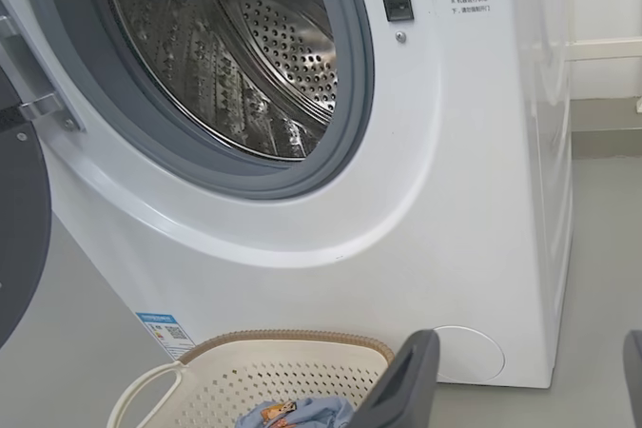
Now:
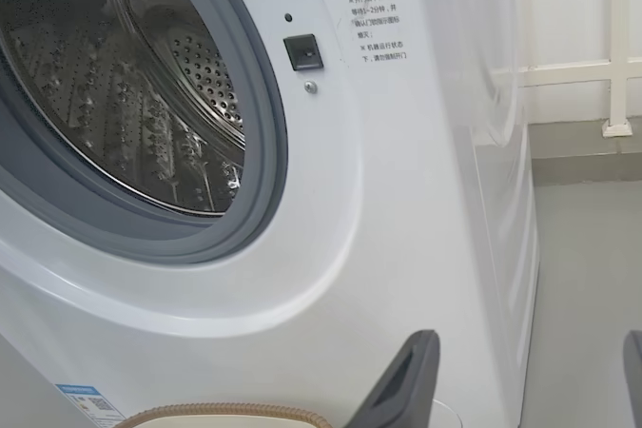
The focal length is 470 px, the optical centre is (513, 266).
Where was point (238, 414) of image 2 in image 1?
[305, 340]
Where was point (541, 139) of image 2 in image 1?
[577, 112]
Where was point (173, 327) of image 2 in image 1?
[252, 258]
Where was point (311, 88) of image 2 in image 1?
[401, 38]
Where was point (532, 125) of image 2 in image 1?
[570, 98]
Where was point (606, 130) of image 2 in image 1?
[640, 106]
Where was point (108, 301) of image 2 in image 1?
[195, 233]
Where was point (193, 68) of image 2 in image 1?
[261, 30]
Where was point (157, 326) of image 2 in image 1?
[238, 257]
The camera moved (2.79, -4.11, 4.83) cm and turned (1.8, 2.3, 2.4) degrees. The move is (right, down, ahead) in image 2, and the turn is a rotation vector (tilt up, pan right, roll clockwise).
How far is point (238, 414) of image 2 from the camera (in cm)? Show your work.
Same point in image 1: (305, 340)
Lens distortion: small
With the camera's turn undone = (305, 340) rotated by (-1.8, -2.3, -2.4) degrees = (284, 366)
Shift in y = 366 - 414 = -48 px
Pixels from centre = 366 - 266 = 100 px
Depth = (focal length × move down - pixels from centre × move ahead) / shift = (470 × (-4.11) - 100 × 4.83) / (-48) = (-1931.7 - 483) / (-48) = -2414.7 / (-48) = 50.3 cm
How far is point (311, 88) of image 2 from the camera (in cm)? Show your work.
Same point in image 1: (401, 38)
Lens distortion: small
With the camera's turn undone = (401, 38) rotated by (-1.8, -2.3, -2.4) degrees = (373, 59)
Shift in x = 373 - 311 = 62 px
Pixels from centre = 373 - 513 = -140 px
Depth = (focal length × move right - pixels from centre × move ahead) / shift = (470 × 2.79 - (-140) × 4.83) / 62 = (1311.3 - (-676.2)) / 62 = 1987.5 / 62 = 32.1 cm
